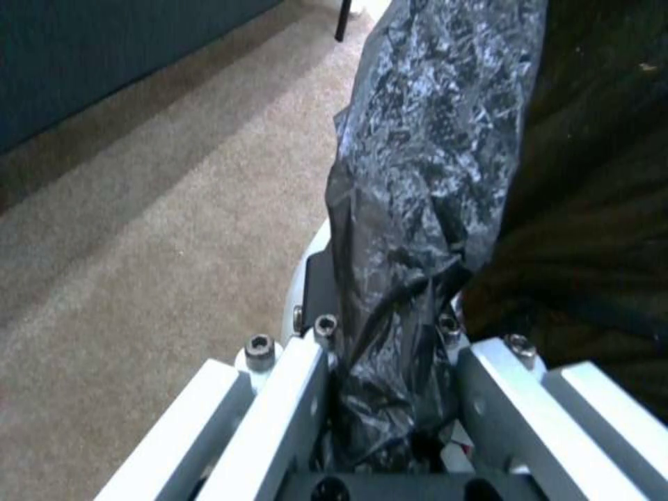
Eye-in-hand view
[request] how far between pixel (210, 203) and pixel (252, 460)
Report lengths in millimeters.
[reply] ~564 millimeters
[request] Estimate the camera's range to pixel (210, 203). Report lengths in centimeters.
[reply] ~58.5 centimeters
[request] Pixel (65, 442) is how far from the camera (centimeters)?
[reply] ~38.0 centimeters
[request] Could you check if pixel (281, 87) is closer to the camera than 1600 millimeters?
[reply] Yes
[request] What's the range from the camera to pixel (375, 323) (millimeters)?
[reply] ~85 millimeters
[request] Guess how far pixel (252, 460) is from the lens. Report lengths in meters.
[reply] ~0.064 meters
